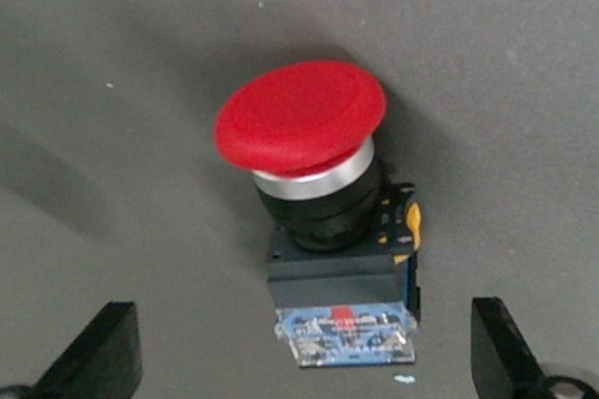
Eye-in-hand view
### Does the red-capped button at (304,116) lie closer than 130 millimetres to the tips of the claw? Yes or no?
Yes.

